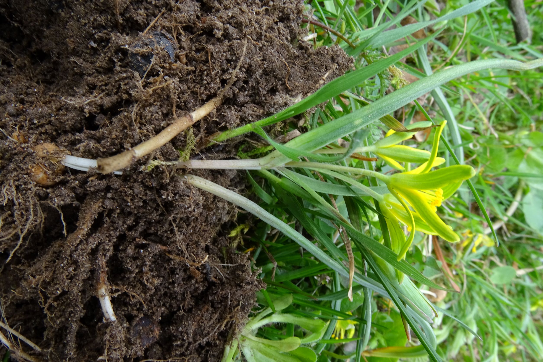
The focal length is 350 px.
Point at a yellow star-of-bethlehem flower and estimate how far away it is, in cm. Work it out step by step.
Position in the image: (423, 197)
Endpoints: (395, 251), (446, 121)
Size in pixels = √((446 − 395)² + (251 − 121)²) = 140 px
True size ≈ 2.7 cm
Distance from the camera = focal length × true size / size in pixels = 350 × 2.7 / 140 = 6.8 cm
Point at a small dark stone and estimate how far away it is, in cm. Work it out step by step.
Position in the image: (148, 49)
Endpoints: (130, 63), (170, 37)
Size in pixels = √((170 − 130)² + (63 − 37)²) = 48 px
True size ≈ 1.0 cm
Distance from the camera = focal length × true size / size in pixels = 350 × 1.0 / 48 = 7.3 cm
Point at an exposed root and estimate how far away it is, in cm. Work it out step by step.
Position in the image: (167, 132)
Endpoints: (102, 173), (246, 49)
Size in pixels = √((246 − 102)² + (173 − 49)²) = 190 px
True size ≈ 3.7 cm
Distance from the camera = focal length × true size / size in pixels = 350 × 3.7 / 190 = 6.8 cm
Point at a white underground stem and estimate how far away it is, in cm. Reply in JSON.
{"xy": [106, 304], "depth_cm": 7.1}
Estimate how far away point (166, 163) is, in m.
0.07
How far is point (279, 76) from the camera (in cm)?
7.8
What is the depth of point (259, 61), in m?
0.08
